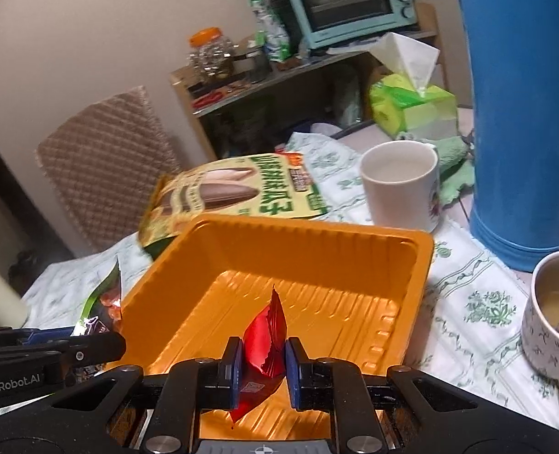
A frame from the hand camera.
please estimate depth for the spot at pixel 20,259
Around 240.1 cm.
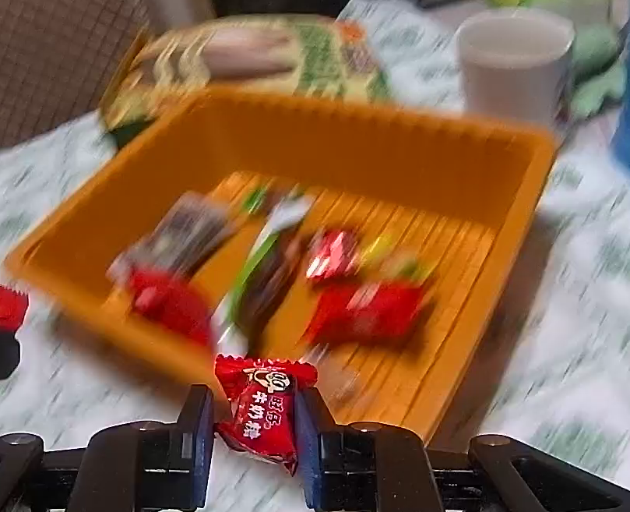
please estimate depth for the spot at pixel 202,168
Around 43.0 cm.
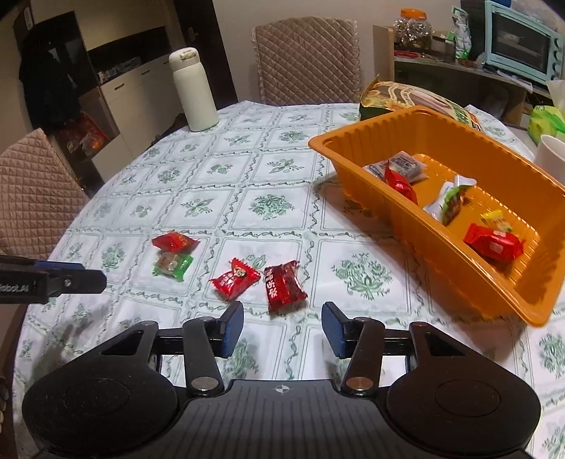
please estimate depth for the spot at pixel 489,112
Around 79.3 cm.
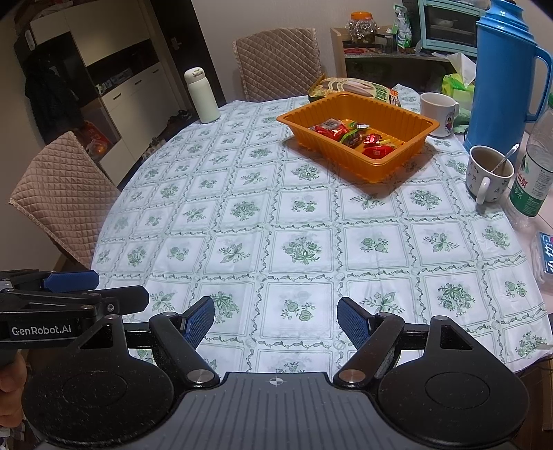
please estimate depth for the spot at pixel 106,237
Around 49.5 cm.
